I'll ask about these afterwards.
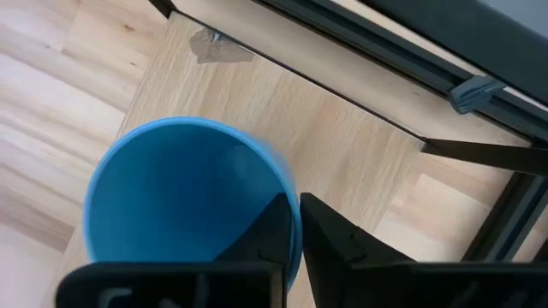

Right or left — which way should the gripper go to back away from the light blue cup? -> right
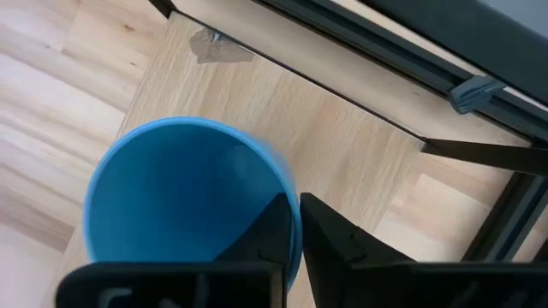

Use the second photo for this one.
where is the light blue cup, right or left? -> left
